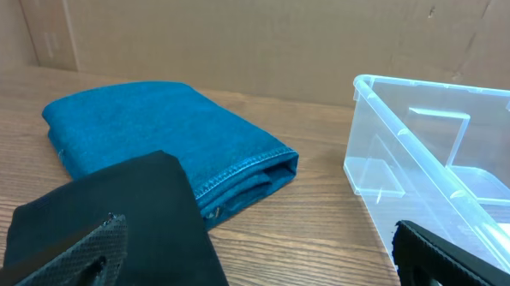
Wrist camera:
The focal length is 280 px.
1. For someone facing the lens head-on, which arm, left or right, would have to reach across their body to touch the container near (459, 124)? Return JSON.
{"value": "right"}
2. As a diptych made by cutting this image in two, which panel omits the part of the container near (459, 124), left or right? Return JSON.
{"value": "left"}
